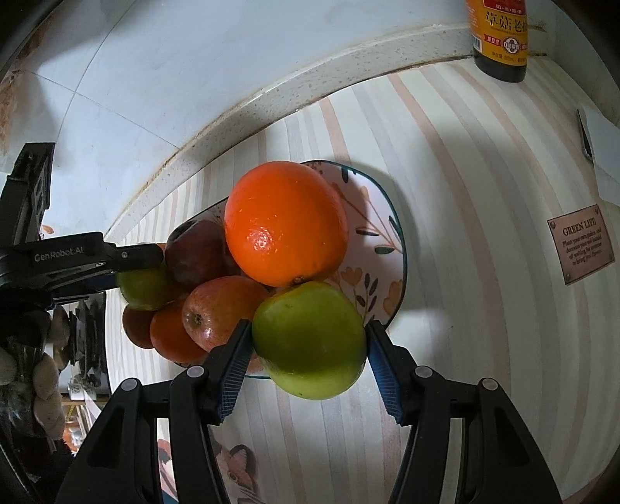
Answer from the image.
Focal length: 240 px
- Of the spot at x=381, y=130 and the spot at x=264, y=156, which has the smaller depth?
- the spot at x=381, y=130
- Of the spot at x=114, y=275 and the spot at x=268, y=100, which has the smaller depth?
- the spot at x=114, y=275
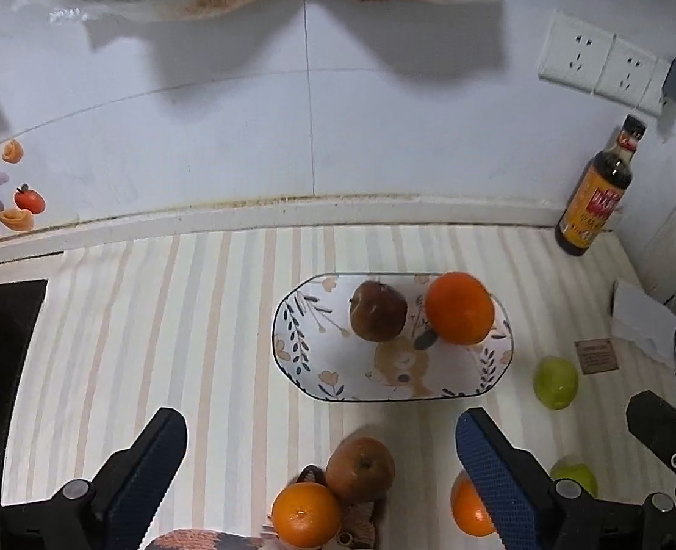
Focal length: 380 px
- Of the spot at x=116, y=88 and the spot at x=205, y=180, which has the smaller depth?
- the spot at x=116, y=88
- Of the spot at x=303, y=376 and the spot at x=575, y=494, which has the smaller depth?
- the spot at x=575, y=494
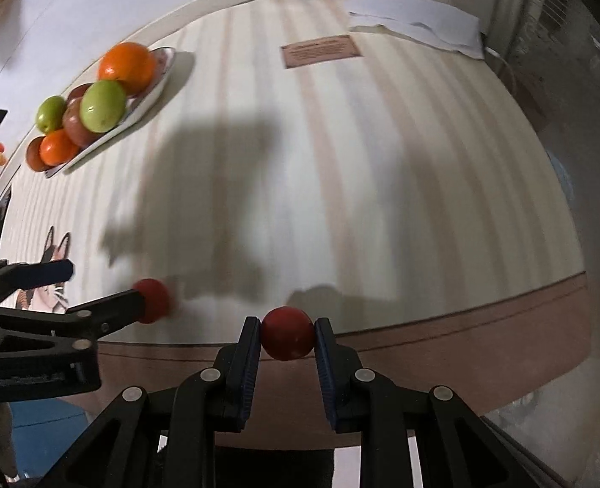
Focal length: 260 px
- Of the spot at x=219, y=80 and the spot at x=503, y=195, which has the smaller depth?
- the spot at x=503, y=195
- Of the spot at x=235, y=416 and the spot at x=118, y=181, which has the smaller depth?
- the spot at x=235, y=416
